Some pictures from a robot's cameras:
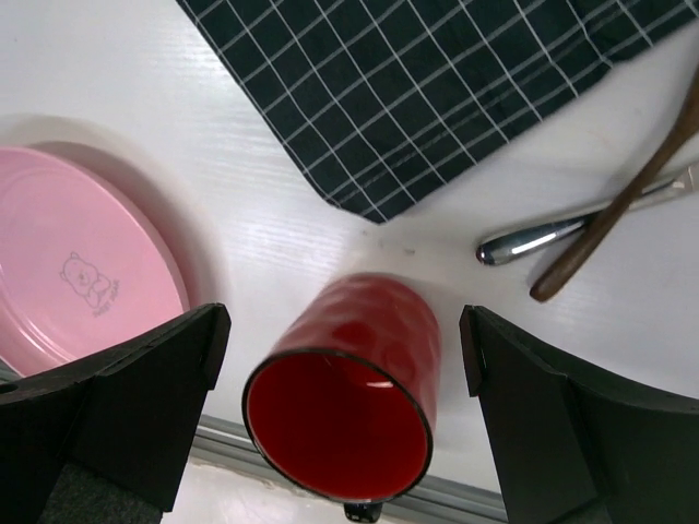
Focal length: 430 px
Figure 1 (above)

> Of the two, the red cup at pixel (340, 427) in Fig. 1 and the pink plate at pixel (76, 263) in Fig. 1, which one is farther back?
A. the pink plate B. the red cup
A
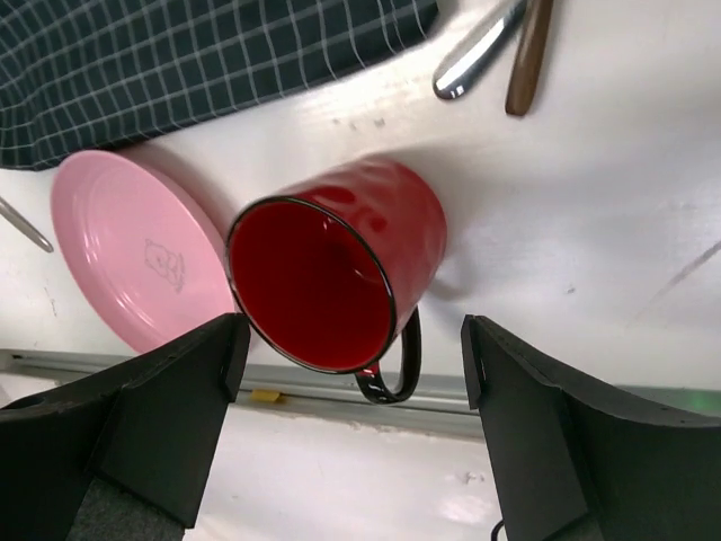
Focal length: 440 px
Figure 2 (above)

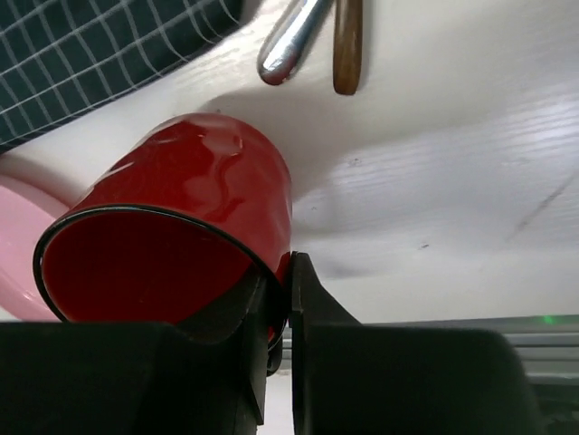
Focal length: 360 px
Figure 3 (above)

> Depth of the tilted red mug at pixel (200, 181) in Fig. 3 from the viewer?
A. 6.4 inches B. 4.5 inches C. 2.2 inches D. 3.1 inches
B
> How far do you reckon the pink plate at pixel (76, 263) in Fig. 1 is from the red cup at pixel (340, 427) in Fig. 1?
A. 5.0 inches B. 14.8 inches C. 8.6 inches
C
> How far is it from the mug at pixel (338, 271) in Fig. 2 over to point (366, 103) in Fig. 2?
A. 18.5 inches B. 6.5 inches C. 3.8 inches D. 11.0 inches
C
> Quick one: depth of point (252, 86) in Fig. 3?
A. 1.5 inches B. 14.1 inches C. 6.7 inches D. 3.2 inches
C
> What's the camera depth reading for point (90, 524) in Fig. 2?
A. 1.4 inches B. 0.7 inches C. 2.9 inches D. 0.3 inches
C
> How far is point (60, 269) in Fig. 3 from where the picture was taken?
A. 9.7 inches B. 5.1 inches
B
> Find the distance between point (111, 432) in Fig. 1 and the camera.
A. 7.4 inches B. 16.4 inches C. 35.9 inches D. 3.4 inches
D
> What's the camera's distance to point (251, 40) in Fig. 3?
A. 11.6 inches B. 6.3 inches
B
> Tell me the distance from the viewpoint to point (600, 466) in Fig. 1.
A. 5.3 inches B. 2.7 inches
B
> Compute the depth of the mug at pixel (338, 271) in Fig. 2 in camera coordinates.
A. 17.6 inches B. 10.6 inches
B
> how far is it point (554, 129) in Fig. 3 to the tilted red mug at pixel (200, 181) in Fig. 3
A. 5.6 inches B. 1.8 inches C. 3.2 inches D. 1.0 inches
A
